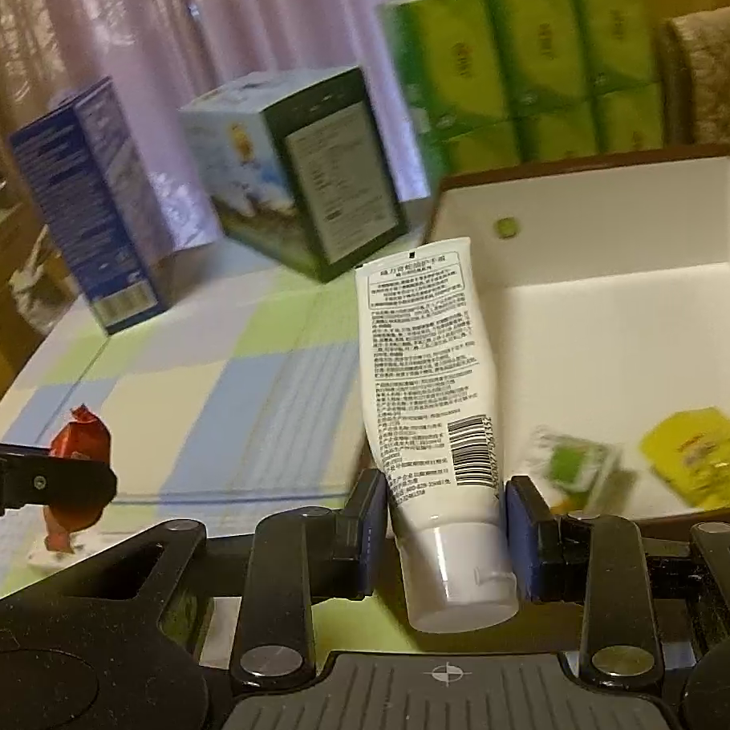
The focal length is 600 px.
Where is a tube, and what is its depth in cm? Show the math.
Pixel: (427, 373)
Endpoints: (369, 444), (494, 431)
Size in pixels = sqrt((494 - 369)**2 + (444 - 431)**2) = 126 px
Physical size ~ 3.2 cm
Distance from the camera = focal length * physical size / size in pixels = 600 * 3.2 / 126 = 15.2 cm
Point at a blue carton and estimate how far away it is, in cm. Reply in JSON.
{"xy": [79, 164], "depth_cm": 54.9}
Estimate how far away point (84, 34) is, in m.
1.327
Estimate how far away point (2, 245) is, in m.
1.146
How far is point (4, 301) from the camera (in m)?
1.103
